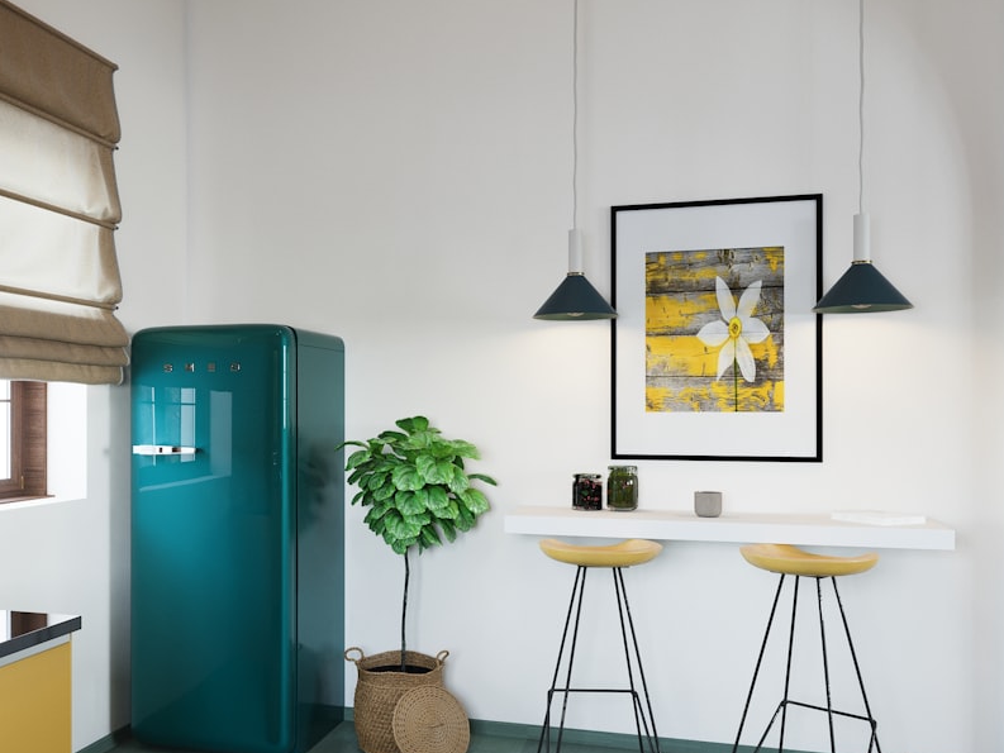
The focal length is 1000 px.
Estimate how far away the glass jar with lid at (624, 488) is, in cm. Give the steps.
Edges: (622, 464), (622, 511)
True span ~ 17.3 cm
Span in the image = 511 - 464 = 47 px
Distance = focal length * true span / span in the image = 1000 * 17.3 / 47 = 368.1 cm
